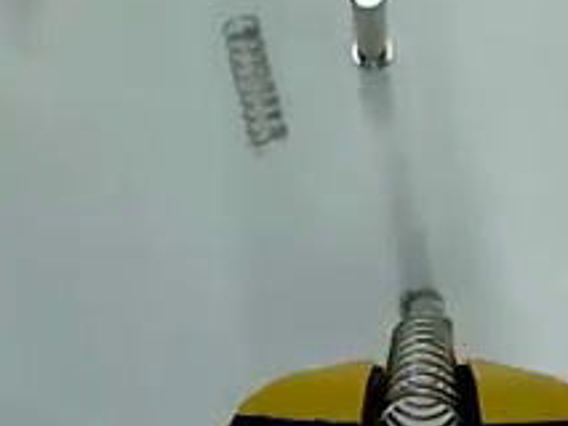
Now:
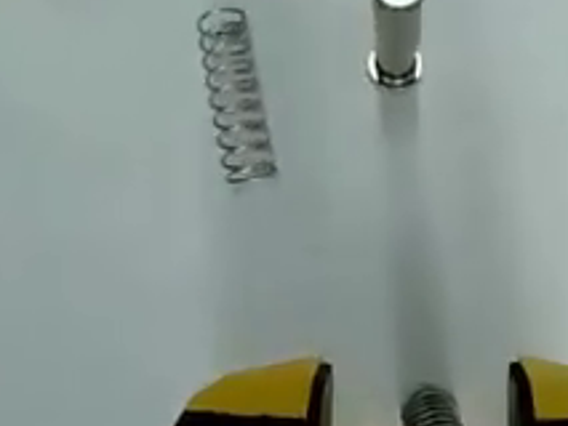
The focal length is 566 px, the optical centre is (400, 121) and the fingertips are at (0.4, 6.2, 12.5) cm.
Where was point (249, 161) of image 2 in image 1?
[266, 127]
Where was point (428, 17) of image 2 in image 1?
[394, 15]
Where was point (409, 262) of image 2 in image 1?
[394, 219]
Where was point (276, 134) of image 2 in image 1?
[285, 108]
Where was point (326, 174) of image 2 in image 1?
[325, 136]
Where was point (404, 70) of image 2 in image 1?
[377, 54]
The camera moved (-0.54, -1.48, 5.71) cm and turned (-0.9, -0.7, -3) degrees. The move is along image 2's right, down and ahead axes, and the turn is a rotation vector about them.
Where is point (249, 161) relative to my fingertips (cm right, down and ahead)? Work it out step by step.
Match in image 1: (266, 127)
Lens distortion: small
With the camera's turn undone = (266, 127) rotated by (0.9, 0.7, 3) degrees = (273, 111)
Parallax in y = 111 - 161 = -50 px
Pixels from centre = 111 - 121 = -10 px
Depth = (focal length × move down - pixels from centre × move ahead) / parallax = (566 × (-1.48) - (-10) × 5.71) / (-50) = (-837.68 - (-57.1)) / (-50) = -780.58 / (-50) = 15.6 cm
Right of the camera = (x - centre x) × depth / focal length = (249 - 400) × 15.6 / 566 = -4.2 cm
Down from the camera = (y - centre y) × depth / focal length = (161 - 121) × 15.6 / 566 = 1.1 cm
From the fingertips = (right, down, depth) - fingertips = (-4.2, 1.1, 15.6) - (0.4, 6.2, 12.5) = (-4.6, -5.1, 3.1) cm
Would the fingertips close on that exact spot? no
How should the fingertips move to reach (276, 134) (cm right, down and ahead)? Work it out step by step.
Match in image 1: (285, 108)
Lens distortion: small
With the camera's turn undone = (285, 108) rotated by (0.9, 0.7, 3) degrees = (293, 93)
Parallax in y = 93 - 134 = -41 px
Pixels from centre = 93 - 121 = -28 px
Depth = (focal length × move down - pixels from centre × move ahead) / parallax = (566 × (-1.48) - (-28) × 5.71) / (-41) = (-837.68 - (-159.88)) / (-41) = -677.8 / (-41) = 16.5 cm
Right of the camera = (x - centre x) × depth / focal length = (276 - 400) × 16.5 / 566 = -3.6 cm
Down from the camera = (y - centre y) × depth / focal length = (134 - 121) × 16.5 / 566 = 0.4 cm
From the fingertips = (right, down, depth) - fingertips = (-3.6, 0.4, 16.5) - (0.4, 6.2, 12.5) = (-4.0, -5.8, 4.0) cm
Would the fingertips close on that exact spot? no
